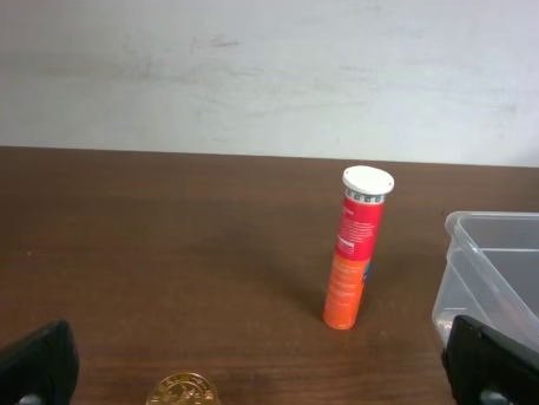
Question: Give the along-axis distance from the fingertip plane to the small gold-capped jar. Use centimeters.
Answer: 6.8

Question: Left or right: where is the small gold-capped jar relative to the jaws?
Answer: left

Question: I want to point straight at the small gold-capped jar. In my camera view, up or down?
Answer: down

